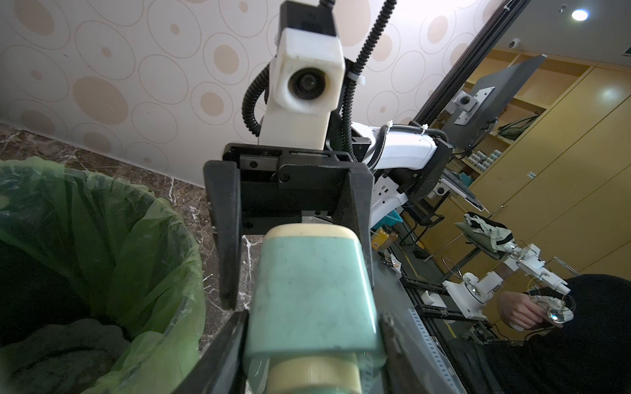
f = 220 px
Exercise: find the lateral displacement from the fingertips to the green bag at (99, 255). (in centimetres) To be in line with the green bag at (99, 255), the fingertips should slide 22.6cm to the left.
Along the gripper's pointing direction, would the green bag at (99, 255) lie beyond a 30cm advance? (Y/N) N
